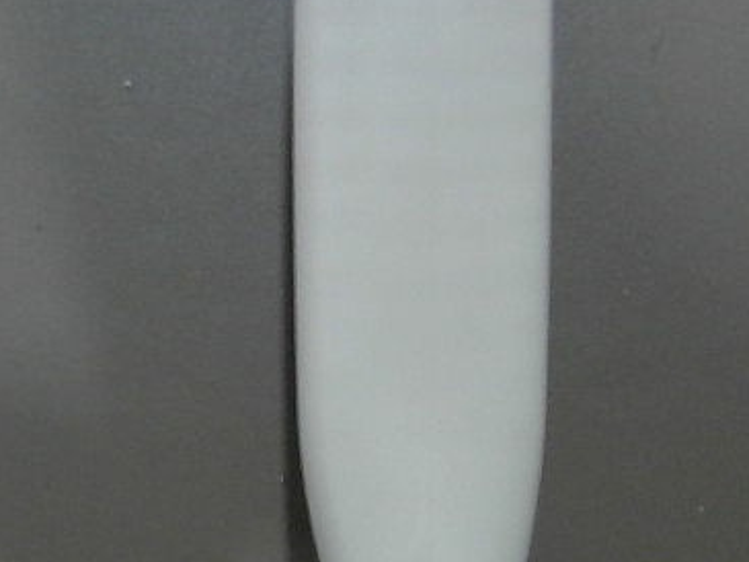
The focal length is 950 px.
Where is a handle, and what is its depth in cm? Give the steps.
Position in the image: (423, 238)
Edge pixels: (296, 317), (548, 317)
Size in pixels = 548 − 296 = 252 px
Physical size ≈ 4.3 cm
Distance from the camera = focal length × physical size ÷ size in pixels = 950 × 4.3 ÷ 252 = 16.2 cm
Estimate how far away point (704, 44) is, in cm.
19.8
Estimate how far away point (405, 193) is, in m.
0.15
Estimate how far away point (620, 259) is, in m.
0.20
